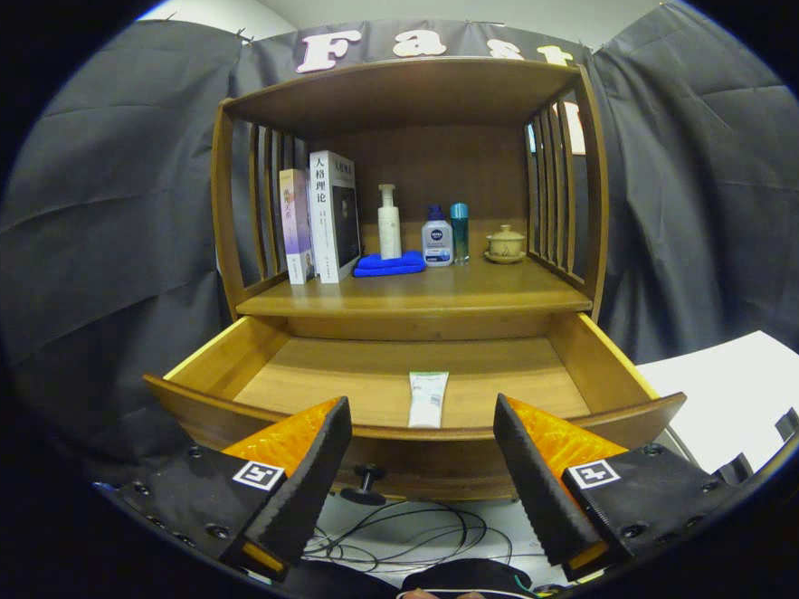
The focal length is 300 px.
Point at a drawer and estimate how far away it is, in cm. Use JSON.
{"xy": [261, 371], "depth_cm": 41.4}
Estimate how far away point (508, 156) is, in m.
0.611
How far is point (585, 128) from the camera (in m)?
0.298
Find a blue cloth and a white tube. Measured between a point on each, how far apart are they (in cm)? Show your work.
Blue cloth: pixel (410, 262), depth ~ 54.5 cm
White tube: pixel (426, 383), depth ~ 37.9 cm
Offset across the image ~ 20.1 cm
Depth offset = 54.5 - 37.9 = 16.6 cm
Straight-line distance = sqrt(offset across the image**2 + depth offset**2) = sqrt(20.1**2 + 16.6**2) = 26.1 cm
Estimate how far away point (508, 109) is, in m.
0.475
